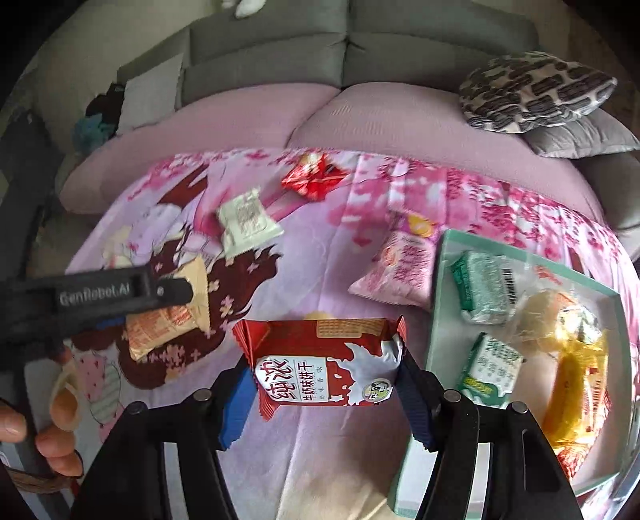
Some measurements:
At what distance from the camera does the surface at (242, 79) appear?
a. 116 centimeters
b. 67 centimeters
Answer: b. 67 centimeters
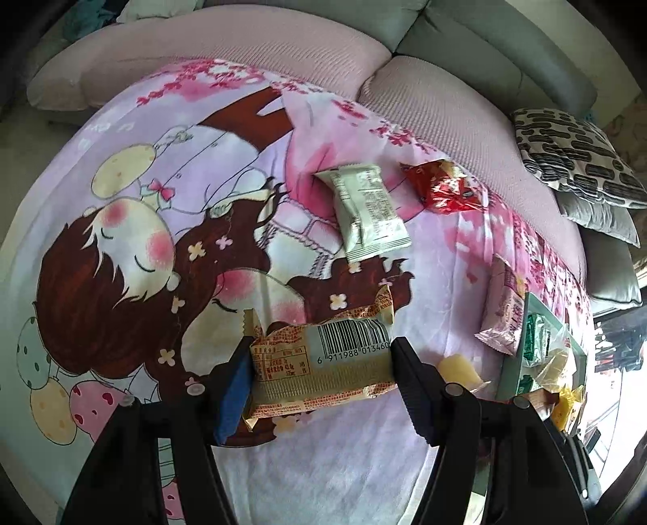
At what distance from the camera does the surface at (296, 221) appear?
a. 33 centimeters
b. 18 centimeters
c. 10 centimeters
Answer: b. 18 centimeters
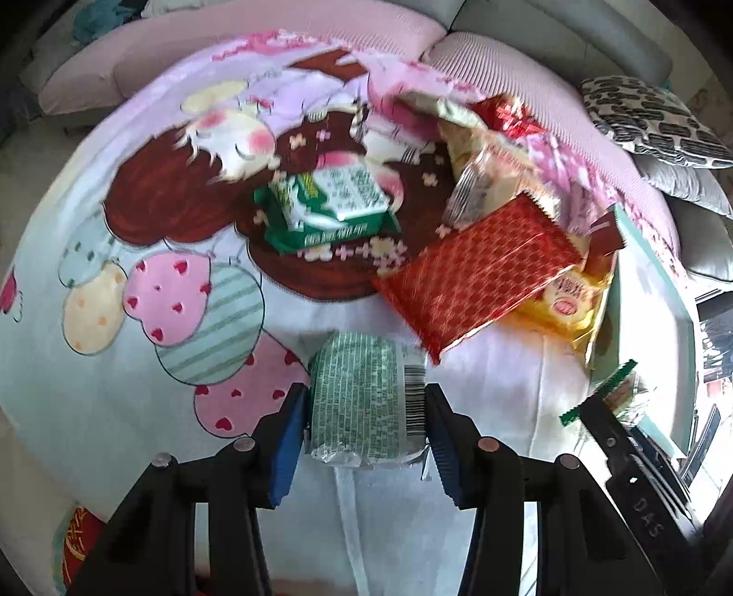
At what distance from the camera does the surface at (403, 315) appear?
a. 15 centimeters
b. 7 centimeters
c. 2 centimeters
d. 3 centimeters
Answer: a. 15 centimeters
